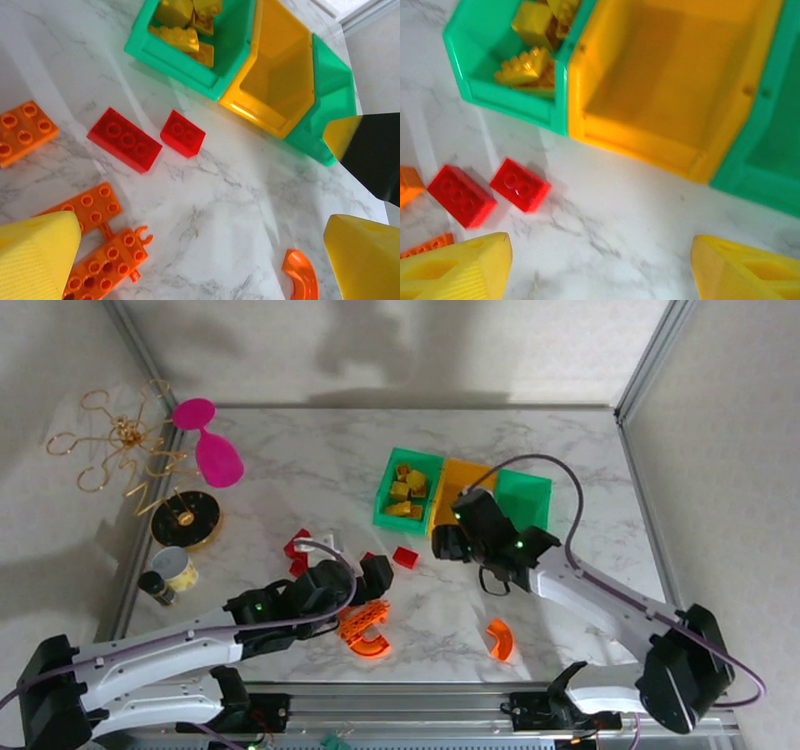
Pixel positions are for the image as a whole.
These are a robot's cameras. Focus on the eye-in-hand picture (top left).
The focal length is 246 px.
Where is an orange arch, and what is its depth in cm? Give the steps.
Pixel: (300, 281)
Endpoints: (290, 278), (315, 271)
Size in pixels = sqrt((315 - 290)^2 + (278 - 271)^2) = 26 px
Physical size: about 3.7 cm
Distance = focal length * physical size / size in pixels = 246 * 3.7 / 26 = 35.0 cm
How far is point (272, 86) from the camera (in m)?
0.404
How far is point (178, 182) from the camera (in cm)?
27.2
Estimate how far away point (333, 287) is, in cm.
37.5
